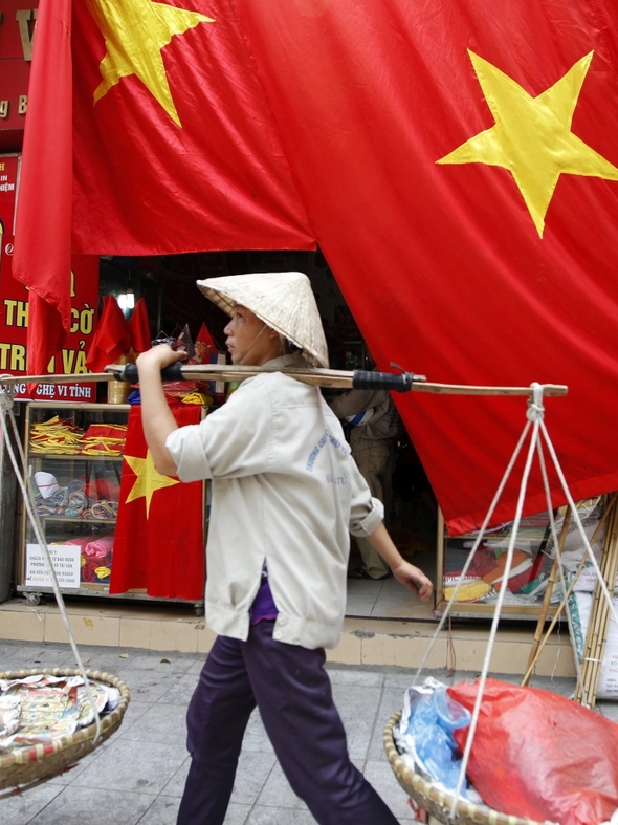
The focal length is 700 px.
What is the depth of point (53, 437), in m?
4.773
